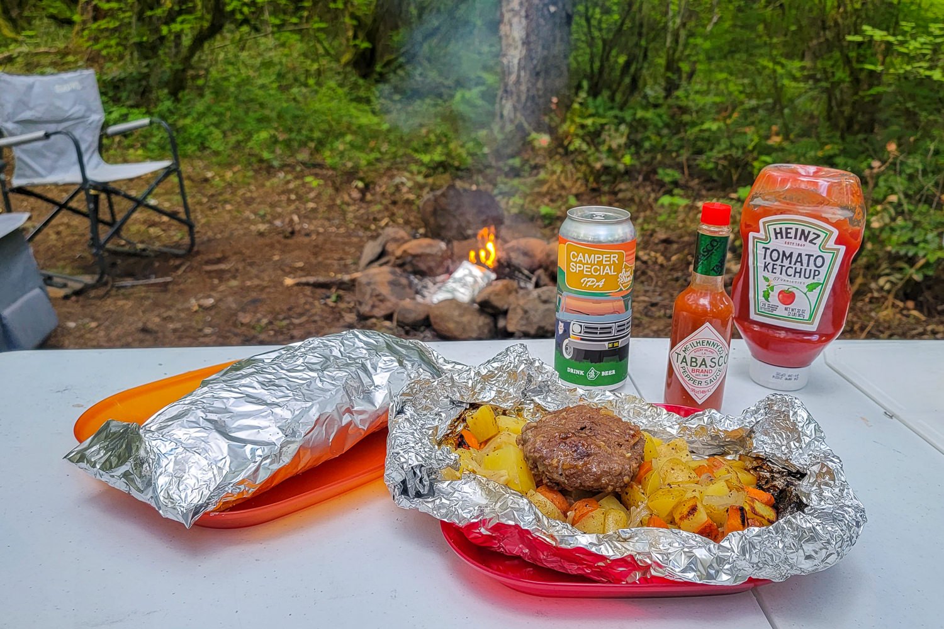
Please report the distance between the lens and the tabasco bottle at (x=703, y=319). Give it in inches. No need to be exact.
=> 33 inches.
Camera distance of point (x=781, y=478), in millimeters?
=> 732 millimeters.
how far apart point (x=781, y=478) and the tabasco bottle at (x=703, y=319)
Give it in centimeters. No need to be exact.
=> 16 centimeters.
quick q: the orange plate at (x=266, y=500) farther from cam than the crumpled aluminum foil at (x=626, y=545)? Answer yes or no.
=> Yes.
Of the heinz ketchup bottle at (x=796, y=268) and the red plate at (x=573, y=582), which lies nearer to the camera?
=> The red plate.
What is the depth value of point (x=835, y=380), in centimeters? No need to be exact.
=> 99 centimeters.
